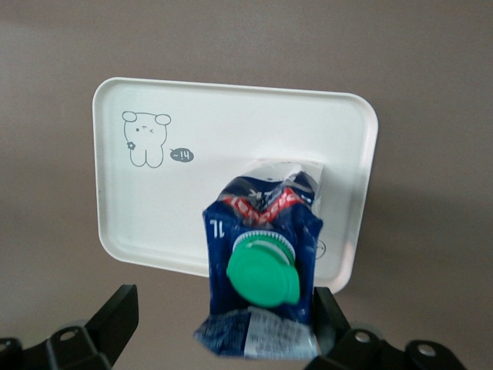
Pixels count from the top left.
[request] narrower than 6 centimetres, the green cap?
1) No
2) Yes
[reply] 2
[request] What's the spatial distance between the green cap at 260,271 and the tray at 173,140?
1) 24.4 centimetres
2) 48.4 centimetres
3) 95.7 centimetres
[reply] 1
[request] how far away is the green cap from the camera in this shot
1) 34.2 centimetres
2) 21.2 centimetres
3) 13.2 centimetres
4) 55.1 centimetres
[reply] 3
